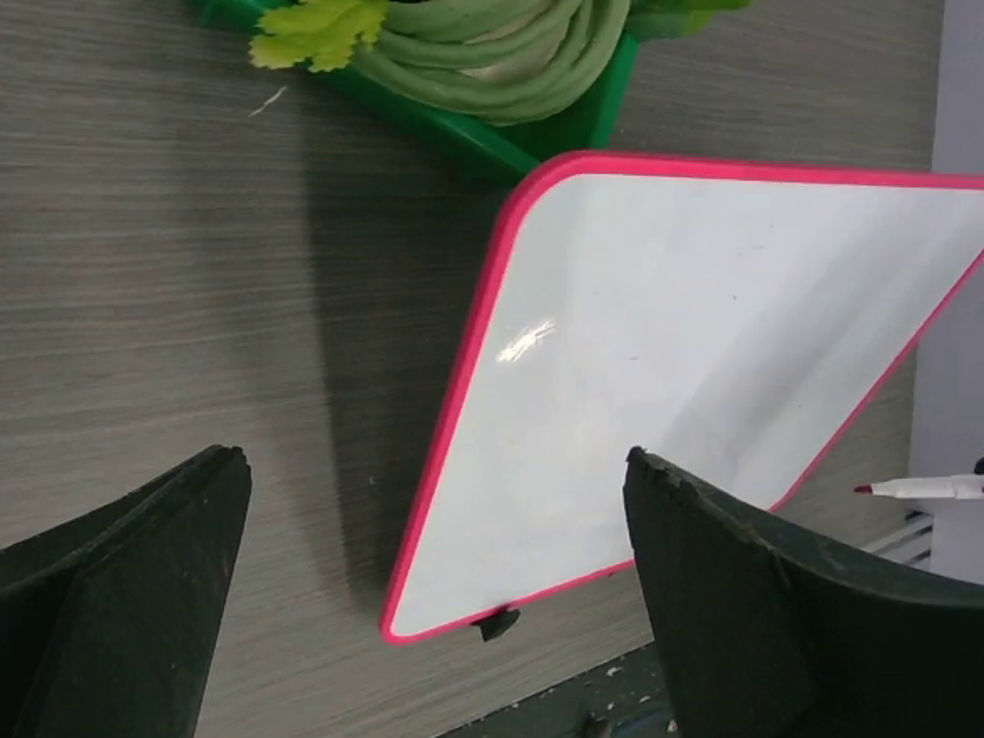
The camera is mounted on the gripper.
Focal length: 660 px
### Sideways, where's the marker located at column 956, row 487 compared to the fingertips? Round it.
9 in to the right.

### How should I move, left or right, to get my gripper in line with the whiteboard located at column 700, row 312?
Right.

### Advance the TCP 8.6 in along its approach direction: would it remain short of the whiteboard located at column 700, row 312?
No.

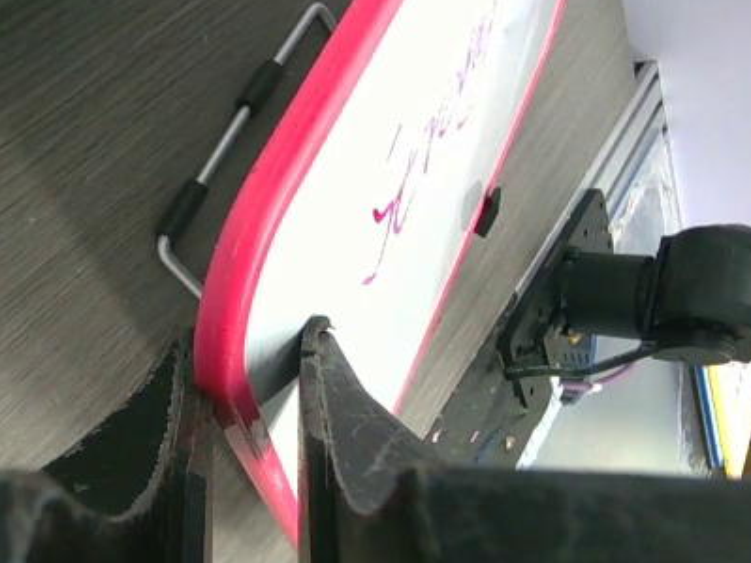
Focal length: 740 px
### How should I move, left or right, to get my gripper in line with the board located at column 349, row 228?
Right.

### Advance the TCP 1.1 in along its approach direction: would it remain short of the board located at column 349, row 228?
No.

